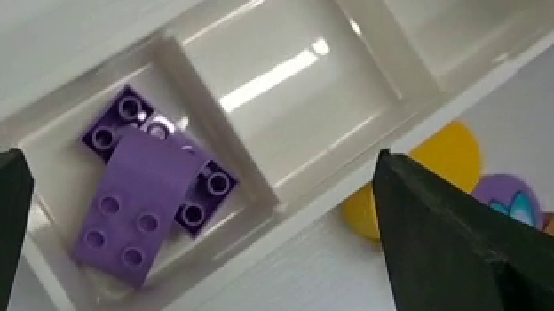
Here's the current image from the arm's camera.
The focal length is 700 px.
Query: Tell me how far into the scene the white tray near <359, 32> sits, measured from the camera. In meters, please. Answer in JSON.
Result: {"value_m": 0.334}
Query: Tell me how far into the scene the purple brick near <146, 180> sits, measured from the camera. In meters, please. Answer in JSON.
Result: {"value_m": 0.262}
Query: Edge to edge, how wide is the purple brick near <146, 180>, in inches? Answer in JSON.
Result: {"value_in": 1.2}
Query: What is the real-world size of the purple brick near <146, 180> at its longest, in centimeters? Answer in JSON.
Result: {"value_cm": 5.5}
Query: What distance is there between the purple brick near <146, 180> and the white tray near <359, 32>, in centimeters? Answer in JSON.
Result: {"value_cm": 13.2}
